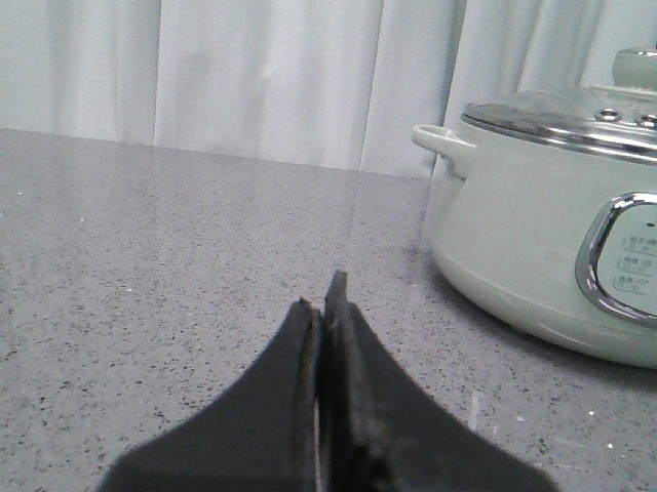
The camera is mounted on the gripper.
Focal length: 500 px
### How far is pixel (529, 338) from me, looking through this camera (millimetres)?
about 339 millimetres

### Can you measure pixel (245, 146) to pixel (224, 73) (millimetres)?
about 112 millimetres

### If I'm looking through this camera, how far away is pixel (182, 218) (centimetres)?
about 48.9 centimetres

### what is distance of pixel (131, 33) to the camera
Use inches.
about 28.0 inches

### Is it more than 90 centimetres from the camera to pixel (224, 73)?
no

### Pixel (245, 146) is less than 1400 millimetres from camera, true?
yes

